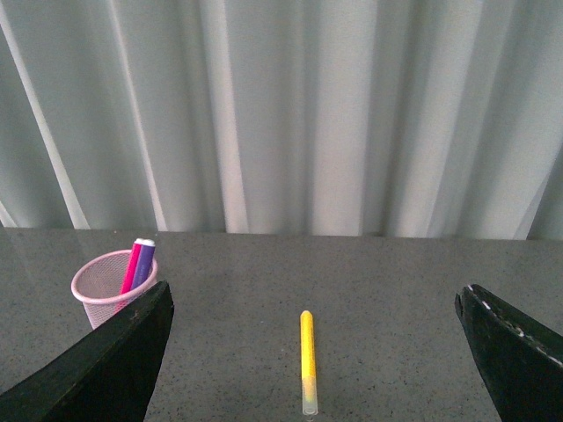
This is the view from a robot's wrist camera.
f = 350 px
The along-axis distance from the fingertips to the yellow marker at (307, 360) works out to 18.1 cm.
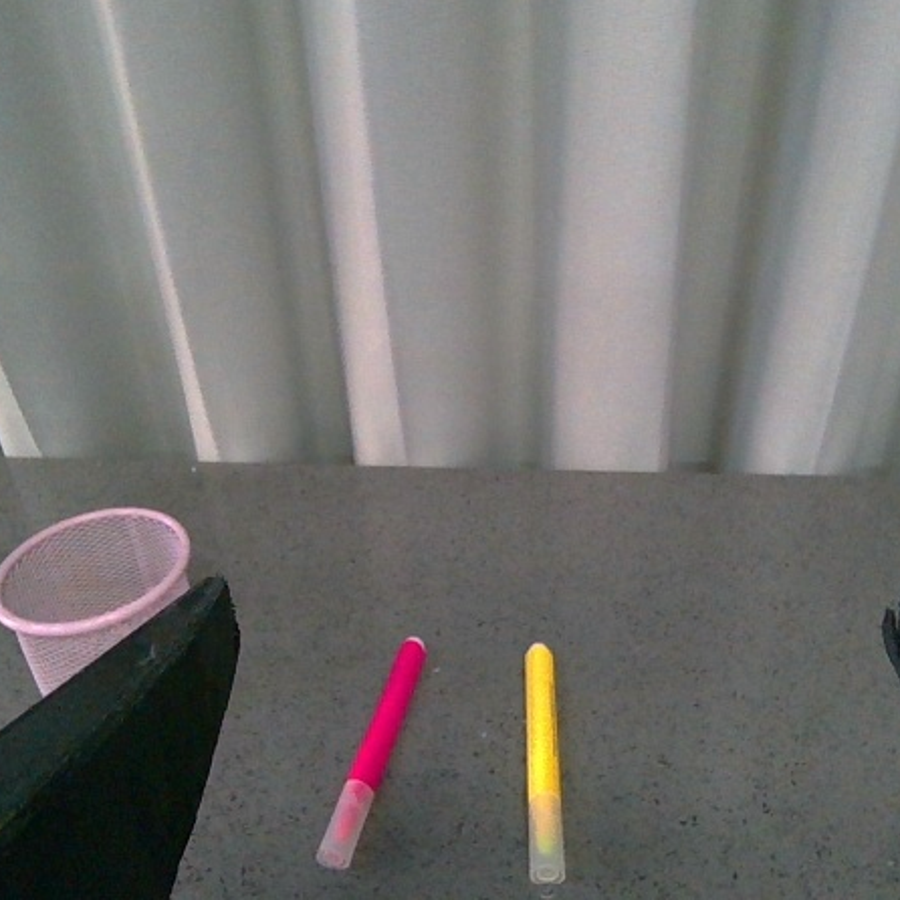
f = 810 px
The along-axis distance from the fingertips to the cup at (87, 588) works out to 26.4 cm.
